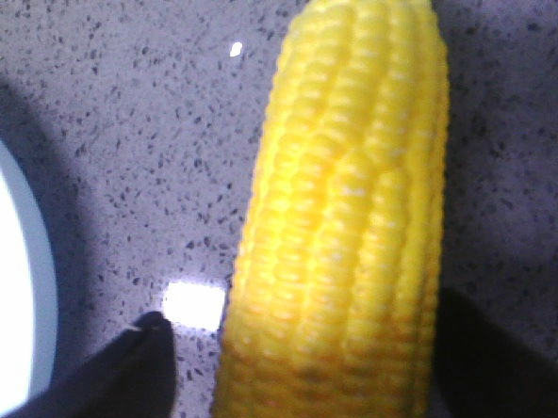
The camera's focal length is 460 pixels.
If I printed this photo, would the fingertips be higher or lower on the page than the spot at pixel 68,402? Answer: Higher.
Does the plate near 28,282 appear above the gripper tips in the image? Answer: Yes.
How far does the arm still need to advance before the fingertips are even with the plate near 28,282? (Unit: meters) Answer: 0.025 m.
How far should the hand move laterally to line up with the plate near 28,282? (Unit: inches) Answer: Left 3.3 in.
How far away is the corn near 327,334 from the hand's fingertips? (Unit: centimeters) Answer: 2.8 cm.
